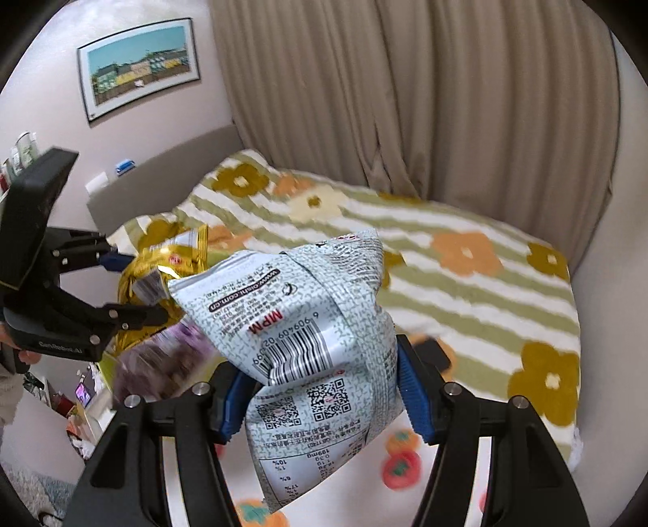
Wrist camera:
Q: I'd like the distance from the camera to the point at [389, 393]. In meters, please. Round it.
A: 0.10 meters
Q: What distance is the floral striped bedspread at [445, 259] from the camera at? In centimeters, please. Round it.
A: 79 centimeters
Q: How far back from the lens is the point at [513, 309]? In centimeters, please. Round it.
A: 60 centimeters
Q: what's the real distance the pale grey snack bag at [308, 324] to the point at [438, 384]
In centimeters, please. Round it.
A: 5 centimeters
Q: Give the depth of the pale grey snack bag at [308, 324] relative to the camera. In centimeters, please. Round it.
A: 9 centimeters
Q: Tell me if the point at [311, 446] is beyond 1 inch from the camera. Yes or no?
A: yes
